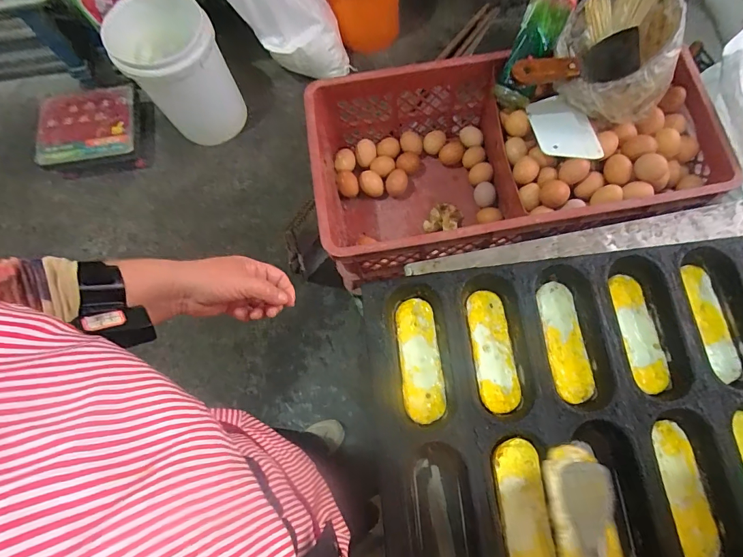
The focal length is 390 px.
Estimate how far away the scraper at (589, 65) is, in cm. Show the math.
Endpoints: (514, 81), (640, 44)
Actual size ~ 20.2 cm
Size in pixels = sqrt((640 - 514)**2 + (81 - 44)**2) = 131 px
Depth = focal length * actual size / size in pixels = 390 * 20.2 / 131 = 60.1 cm
